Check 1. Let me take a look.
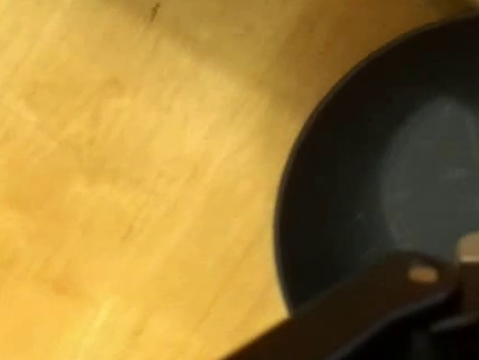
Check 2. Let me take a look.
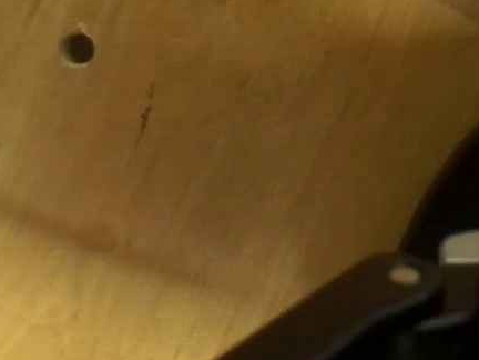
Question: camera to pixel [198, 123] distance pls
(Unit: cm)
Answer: 24.5

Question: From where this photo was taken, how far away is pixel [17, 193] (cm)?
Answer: 25.3

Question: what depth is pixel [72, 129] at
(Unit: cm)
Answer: 24.8

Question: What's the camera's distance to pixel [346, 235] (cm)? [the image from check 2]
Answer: 24.7

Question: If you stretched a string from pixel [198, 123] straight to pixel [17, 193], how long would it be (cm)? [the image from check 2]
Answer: 5.5

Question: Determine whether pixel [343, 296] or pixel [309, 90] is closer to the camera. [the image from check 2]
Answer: pixel [343, 296]

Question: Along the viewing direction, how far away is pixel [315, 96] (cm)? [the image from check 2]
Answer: 24.0

